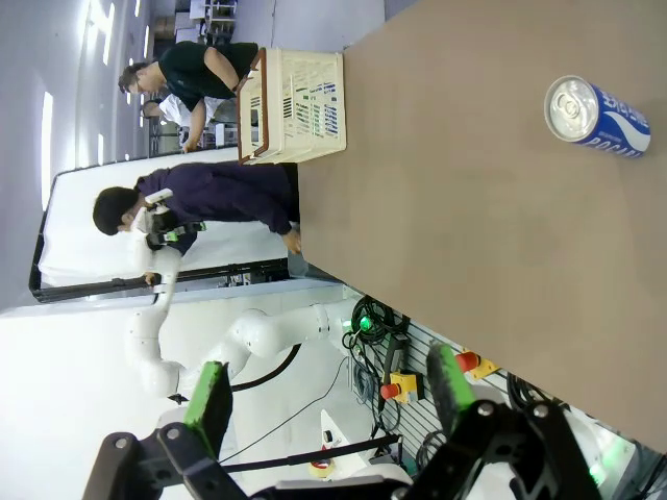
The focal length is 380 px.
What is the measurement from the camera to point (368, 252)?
2.788ft

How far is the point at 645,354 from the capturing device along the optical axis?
0.928 feet

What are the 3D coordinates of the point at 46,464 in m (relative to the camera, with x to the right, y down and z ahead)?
(-1.825, 1.318, 1.623)

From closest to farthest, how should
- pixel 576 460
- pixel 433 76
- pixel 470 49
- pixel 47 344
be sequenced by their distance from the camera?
pixel 576 460, pixel 470 49, pixel 433 76, pixel 47 344

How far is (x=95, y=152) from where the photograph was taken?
3999mm

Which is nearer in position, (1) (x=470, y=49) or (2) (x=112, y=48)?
(1) (x=470, y=49)

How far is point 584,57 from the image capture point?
1.017ft

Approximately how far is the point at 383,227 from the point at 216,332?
147.7cm

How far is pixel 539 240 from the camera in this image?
419mm

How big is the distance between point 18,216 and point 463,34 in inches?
117.10

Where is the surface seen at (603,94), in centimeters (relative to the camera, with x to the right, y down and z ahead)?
(20.9, -12.5, 21.5)

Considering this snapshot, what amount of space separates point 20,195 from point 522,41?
3112mm

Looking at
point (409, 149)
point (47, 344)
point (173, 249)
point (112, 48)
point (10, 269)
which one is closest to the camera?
point (409, 149)

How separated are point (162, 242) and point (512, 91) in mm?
1012

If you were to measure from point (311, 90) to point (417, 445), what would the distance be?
0.977 m

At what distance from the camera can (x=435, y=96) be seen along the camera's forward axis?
0.569 metres

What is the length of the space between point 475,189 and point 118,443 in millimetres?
528

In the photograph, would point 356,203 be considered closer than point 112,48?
Yes

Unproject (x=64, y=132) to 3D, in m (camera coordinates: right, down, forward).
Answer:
(-2.675, -1.245, 2.927)

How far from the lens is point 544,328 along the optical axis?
0.418 metres

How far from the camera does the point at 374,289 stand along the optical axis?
2.753 ft

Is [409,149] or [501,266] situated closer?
[501,266]

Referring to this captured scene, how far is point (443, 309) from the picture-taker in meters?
0.614
